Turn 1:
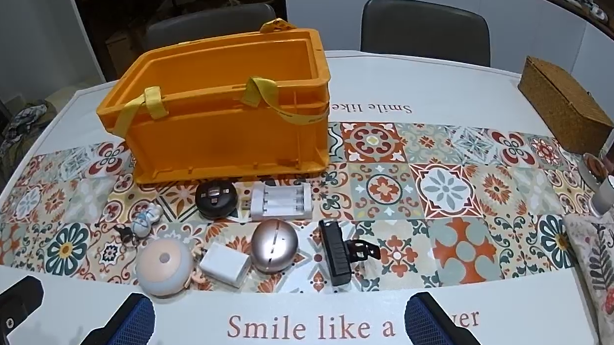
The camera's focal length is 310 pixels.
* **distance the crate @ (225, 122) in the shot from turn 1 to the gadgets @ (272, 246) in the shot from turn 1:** 15.6 cm
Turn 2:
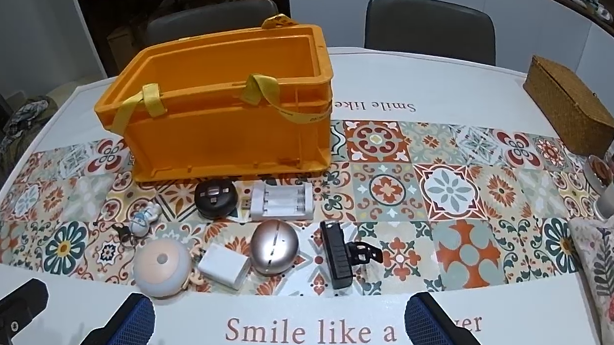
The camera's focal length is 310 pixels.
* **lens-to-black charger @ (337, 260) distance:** 29.8 cm
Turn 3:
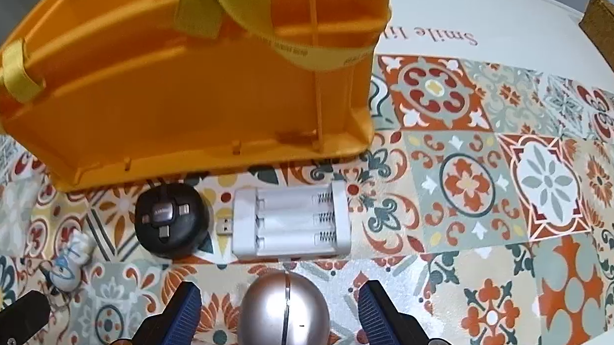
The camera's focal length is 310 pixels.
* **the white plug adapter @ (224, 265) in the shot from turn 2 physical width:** 5.2 cm
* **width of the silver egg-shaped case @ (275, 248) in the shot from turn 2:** 5.1 cm
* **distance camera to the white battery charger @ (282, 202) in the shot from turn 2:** 37.6 cm
